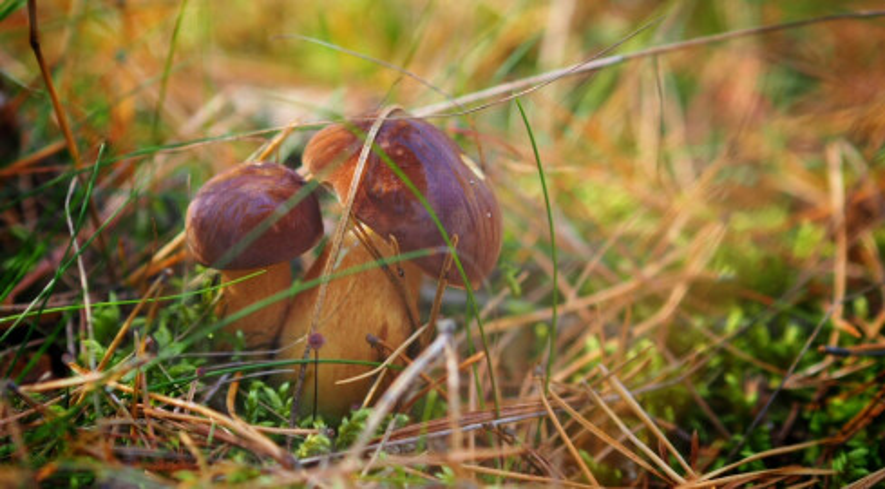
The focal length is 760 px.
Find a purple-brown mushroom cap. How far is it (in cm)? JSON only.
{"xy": [402, 203], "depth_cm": 19.6}
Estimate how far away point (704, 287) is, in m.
0.305
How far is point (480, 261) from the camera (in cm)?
20.6
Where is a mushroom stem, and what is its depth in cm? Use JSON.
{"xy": [352, 321], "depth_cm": 21.8}
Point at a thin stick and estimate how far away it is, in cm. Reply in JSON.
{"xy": [333, 252], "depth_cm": 20.3}
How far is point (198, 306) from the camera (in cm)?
22.5
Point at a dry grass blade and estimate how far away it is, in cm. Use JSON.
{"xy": [225, 422], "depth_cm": 18.0}
